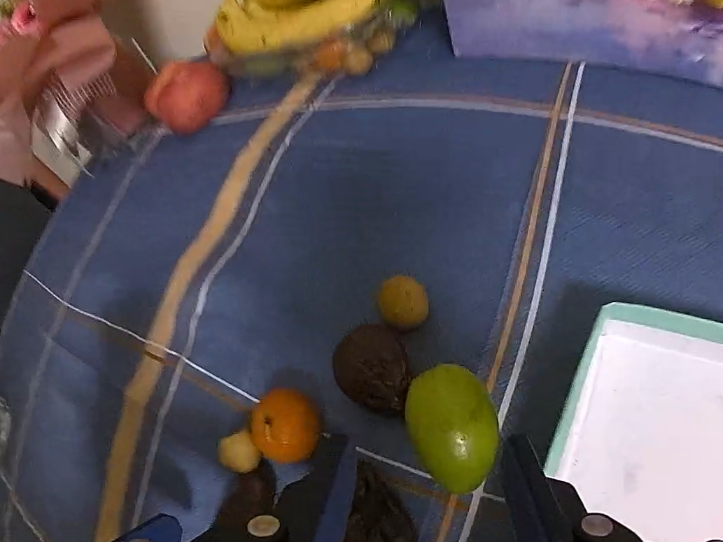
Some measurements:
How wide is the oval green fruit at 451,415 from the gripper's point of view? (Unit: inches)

about 1.4in

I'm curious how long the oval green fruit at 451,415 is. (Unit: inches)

about 1.9in

